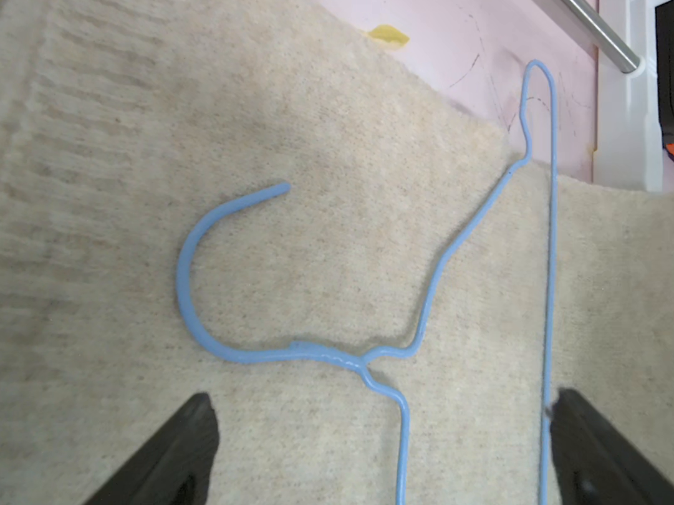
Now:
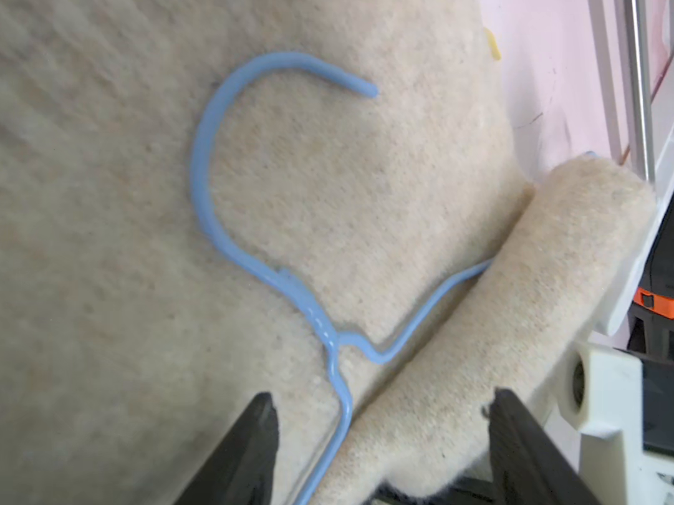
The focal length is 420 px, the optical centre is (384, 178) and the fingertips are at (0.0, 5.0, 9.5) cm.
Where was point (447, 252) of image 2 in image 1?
[424, 219]
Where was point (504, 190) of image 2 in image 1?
[455, 145]
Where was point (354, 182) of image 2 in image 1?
[304, 210]
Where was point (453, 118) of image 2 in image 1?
[369, 120]
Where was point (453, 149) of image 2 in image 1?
[382, 143]
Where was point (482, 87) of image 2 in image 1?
[386, 83]
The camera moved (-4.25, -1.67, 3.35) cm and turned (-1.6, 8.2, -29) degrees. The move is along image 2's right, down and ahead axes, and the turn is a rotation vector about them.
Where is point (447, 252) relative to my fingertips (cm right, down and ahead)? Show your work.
In image 1: (424, 219)
Lens distortion: small
With the camera's turn undone = (424, 219) rotated by (1.6, -8.2, 29) degrees = (344, 207)
Disparity in x = 344 - 447 = -103 px
Pixels from centre = 344 - 384 = -40 px
Depth = (focal length * move right - pixels from centre * move ahead) / disparity = (420 * (-4.25) - (-40) * 3.35) / (-103) = (-1785 - (-134)) / (-103) = -1651 / (-103) = 16.0 cm
Right of the camera ~ 2.4 cm
Down from the camera ~ 2.6 cm
Offset = (right, down, depth) - fingertips = (2.4, 2.6, 16.0) - (0.0, 5.0, 9.5) = (2.4, -2.4, 6.5) cm
Between the fingers? no
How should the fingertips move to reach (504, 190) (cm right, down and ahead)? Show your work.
In image 1: (455, 145)
Lens distortion: small
With the camera's turn undone = (455, 145) rotated by (1.6, -8.2, 29) degrees = (407, 158)
Disparity in x = 407 - 504 = -97 px
Pixels from centre = 407 - 384 = 23 px
Depth = (focal length * move right - pixels from centre * move ahead) / disparity = (420 * (-4.25) - 23 * 3.35) / (-97) = (-1785 - 77.05) / (-97) = -1862.05 / (-97) = 19.2 cm
Right of the camera = (x - centre x) * depth / focal length = (504 - 384) * 19.2 / 420 = 5.5 cm
Down from the camera = (y - centre y) * depth / focal length = (190 - 178) * 19.2 / 420 = 0.5 cm
Offset = (right, down, depth) - fingertips = (5.5, 0.5, 19.2) - (0.0, 5.0, 9.5) = (5.5, -4.5, 9.7) cm
Between the fingers? no
